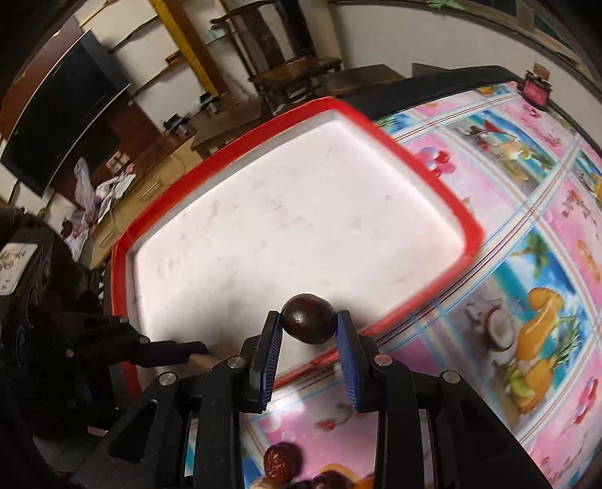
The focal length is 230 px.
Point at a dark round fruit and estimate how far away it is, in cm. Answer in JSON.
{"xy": [306, 316], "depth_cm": 11.2}
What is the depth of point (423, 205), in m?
0.16
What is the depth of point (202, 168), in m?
0.21
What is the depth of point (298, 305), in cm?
11.7
